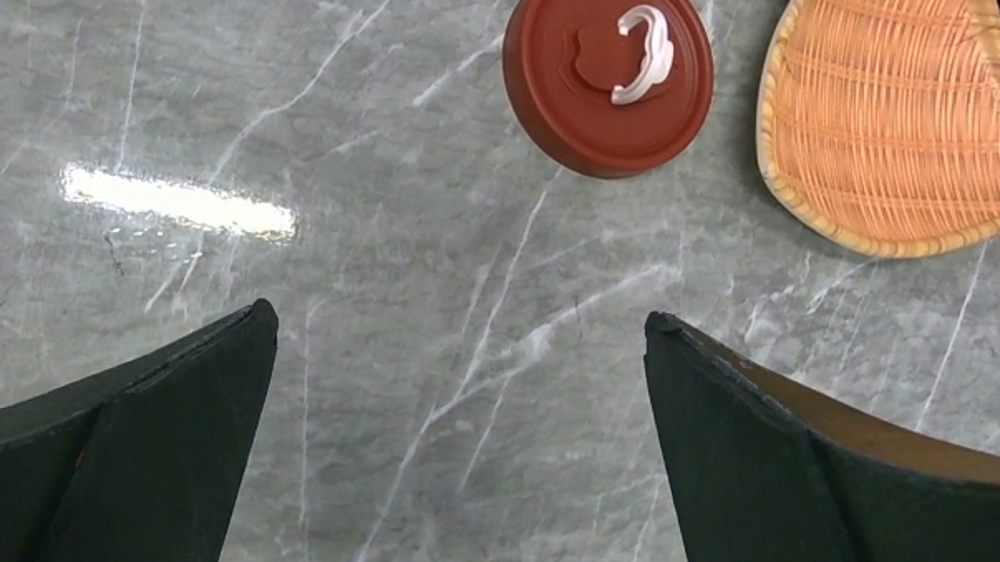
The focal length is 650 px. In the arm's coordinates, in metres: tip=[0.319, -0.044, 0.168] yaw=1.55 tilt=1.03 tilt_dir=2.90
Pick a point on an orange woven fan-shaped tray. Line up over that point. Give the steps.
Orange woven fan-shaped tray: at (889, 93)
Where the gripper would land: (354, 320)
Gap right in the picture ~ 0.327 m
Gap up in the picture ~ 0.145 m
Picture right, in the arm's axes = (cos(yaw), sin(yaw)) = (cos(1.55), sin(1.55)) = (0.021, 1.000)
Picture up, in the arm's axes = (-sin(yaw), cos(yaw)) = (-1.000, 0.021)
Move = gap right * picture right + gap up * picture up = 0.327 * (0.021, 1.000) + 0.145 * (-1.000, 0.021) = (-0.138, 0.330) m
New position = tip + move = (0.319, -0.044) + (-0.138, 0.330) = (0.181, 0.286) m
Length of the move = sqrt((-0.138)**2 + 0.330**2) = 0.358 m
Lined up to begin with (within 0.02 m)? 0.358 >= 0.02, so no
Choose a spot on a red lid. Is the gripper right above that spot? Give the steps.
Red lid: at (569, 55)
Where the gripper would land: (354, 320)
Gap right in the picture ~ 0.098 m
Gap up in the picture ~ 0.132 m
Picture right, in the arm's axes = (cos(yaw), sin(yaw)) = (cos(1.55), sin(1.55)) = (0.021, 1.000)
Picture up, in the arm's axes = (-sin(yaw), cos(yaw)) = (-1.000, 0.021)
Move = gap right * picture right + gap up * picture up = 0.098 * (0.021, 1.000) + 0.132 * (-1.000, 0.021) = (-0.130, 0.101) m
New position = tip + move = (0.319, -0.044) + (-0.130, 0.101) = (0.189, 0.057) m
Length of the move = sqrt((-0.130)**2 + 0.101**2) = 0.165 m
Lined up (within 0.02 m)? 0.165 >= 0.02, so no
